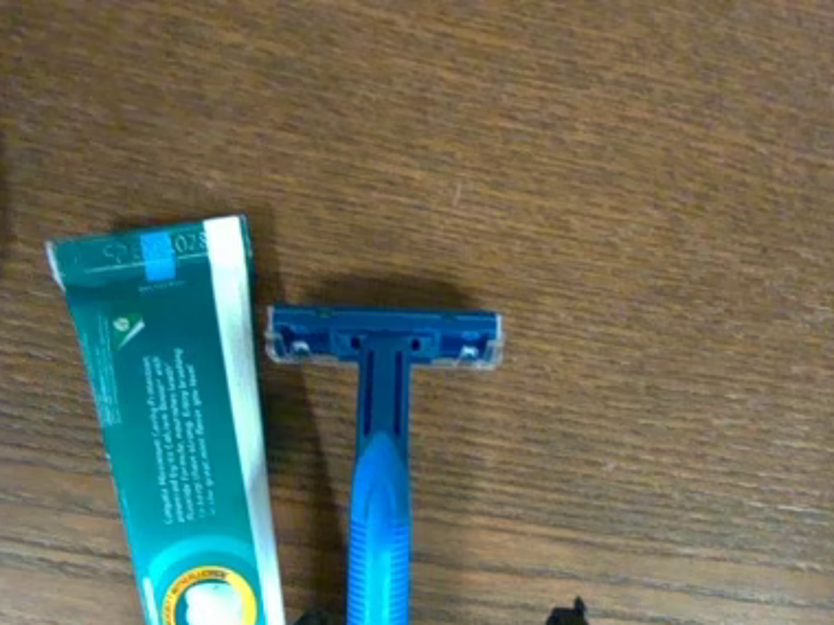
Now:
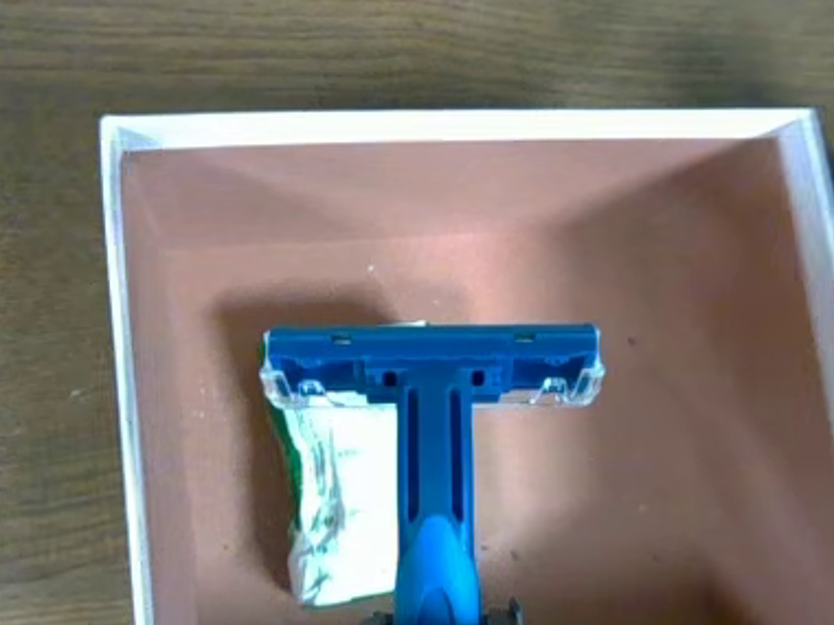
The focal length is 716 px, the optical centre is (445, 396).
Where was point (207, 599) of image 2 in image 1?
out of view
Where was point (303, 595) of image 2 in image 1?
out of view
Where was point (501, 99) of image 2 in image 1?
out of view
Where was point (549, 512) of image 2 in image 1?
out of view
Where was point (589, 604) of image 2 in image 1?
out of view
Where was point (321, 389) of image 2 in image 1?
moved
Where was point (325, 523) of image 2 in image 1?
out of view
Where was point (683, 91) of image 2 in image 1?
out of view
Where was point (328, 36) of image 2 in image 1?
out of view
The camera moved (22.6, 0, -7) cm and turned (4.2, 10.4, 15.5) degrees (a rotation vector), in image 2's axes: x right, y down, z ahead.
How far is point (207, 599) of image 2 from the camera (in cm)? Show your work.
Match in image 1: out of view, so can't triangulate
Estimated depth: about 23.6 cm
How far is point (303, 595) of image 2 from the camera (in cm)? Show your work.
Match in image 1: out of view, so can't triangulate
Estimated depth: about 21.8 cm
